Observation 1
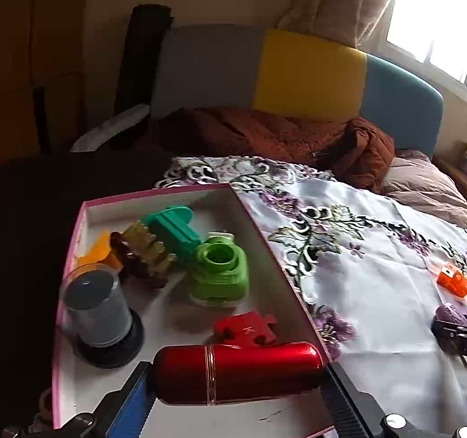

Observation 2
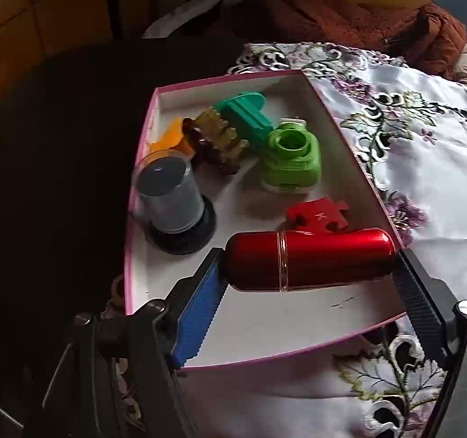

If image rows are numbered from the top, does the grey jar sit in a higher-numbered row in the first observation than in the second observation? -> yes
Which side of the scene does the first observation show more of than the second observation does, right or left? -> right
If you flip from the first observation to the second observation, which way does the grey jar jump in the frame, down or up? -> up
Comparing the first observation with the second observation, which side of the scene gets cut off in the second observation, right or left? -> right
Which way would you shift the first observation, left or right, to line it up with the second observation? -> right
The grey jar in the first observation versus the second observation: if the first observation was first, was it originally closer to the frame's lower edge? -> yes
